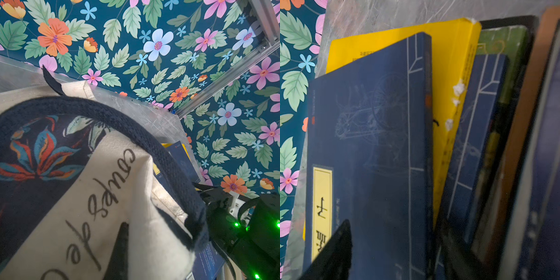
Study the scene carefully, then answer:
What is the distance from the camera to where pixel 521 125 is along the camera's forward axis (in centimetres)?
8.9

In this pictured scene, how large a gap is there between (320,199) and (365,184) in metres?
0.06

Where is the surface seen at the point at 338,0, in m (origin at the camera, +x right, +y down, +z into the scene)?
(-0.140, -0.226, 0.264)

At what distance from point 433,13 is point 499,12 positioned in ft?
0.20

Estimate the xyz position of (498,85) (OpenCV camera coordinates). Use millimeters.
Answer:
(38, -26, 92)

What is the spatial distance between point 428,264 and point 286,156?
36.7cm

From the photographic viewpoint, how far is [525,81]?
0.293 ft

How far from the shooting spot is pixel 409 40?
0.277ft

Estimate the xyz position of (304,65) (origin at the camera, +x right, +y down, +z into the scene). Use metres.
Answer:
(-0.223, -0.135, 0.289)

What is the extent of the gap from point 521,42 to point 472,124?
0.04m

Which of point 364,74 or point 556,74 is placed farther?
point 364,74

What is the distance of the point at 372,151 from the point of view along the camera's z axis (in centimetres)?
10.5

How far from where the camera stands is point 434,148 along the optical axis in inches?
3.81

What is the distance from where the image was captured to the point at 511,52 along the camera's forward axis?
0.311ft

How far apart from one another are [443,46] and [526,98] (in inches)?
1.86

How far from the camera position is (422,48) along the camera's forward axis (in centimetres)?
8.2

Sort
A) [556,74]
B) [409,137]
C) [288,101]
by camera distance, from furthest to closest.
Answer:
1. [288,101]
2. [409,137]
3. [556,74]

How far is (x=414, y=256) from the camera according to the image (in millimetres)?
92

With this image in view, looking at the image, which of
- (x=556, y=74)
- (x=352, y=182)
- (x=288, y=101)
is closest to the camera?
(x=556, y=74)

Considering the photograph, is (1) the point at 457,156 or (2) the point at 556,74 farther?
(1) the point at 457,156

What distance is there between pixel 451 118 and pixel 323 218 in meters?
0.13

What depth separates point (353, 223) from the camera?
4.52 inches

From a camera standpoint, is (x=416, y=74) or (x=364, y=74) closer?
(x=416, y=74)
